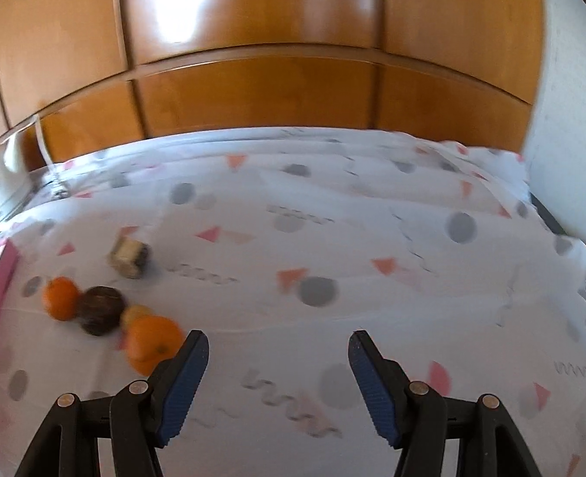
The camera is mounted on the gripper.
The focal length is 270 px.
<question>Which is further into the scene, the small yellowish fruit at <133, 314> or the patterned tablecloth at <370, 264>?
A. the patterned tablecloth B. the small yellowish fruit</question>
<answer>A</answer>
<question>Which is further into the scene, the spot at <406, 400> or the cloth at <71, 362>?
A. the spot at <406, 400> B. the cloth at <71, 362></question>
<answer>B</answer>
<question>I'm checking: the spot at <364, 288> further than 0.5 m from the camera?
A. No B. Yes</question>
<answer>A</answer>
